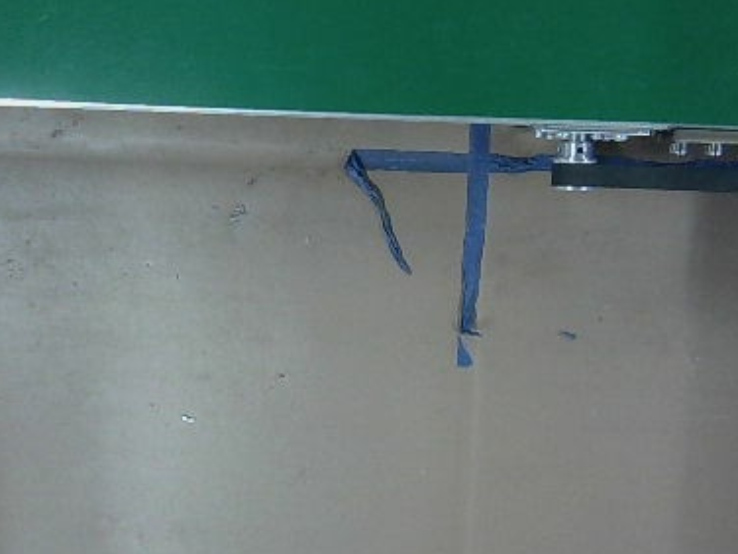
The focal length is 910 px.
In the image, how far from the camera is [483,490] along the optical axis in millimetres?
467

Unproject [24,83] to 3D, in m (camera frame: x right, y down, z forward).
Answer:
(-0.142, -0.080, 0.377)

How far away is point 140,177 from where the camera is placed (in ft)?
1.479

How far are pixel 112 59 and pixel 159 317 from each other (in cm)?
13.8

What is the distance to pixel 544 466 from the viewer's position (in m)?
0.465

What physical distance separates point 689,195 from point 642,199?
0.023m

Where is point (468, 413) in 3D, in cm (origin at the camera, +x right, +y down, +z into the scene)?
(5.0, 6.9, 46.2)

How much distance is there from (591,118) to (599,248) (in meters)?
0.095

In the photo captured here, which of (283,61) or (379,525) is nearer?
(283,61)

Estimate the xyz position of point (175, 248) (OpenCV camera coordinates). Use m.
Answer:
(-0.096, -0.014, 0.455)

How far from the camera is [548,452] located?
18.27 inches

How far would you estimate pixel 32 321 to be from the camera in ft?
1.510

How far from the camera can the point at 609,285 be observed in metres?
0.453

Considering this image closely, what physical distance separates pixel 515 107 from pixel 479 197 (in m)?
0.081

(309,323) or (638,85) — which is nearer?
(638,85)

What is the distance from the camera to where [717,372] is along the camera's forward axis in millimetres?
458

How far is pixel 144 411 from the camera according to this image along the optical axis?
0.465 meters

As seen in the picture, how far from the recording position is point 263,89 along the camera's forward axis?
37.6cm

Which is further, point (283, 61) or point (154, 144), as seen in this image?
point (154, 144)

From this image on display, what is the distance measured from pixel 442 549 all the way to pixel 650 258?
18.2 centimetres

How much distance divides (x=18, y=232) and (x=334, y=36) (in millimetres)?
195
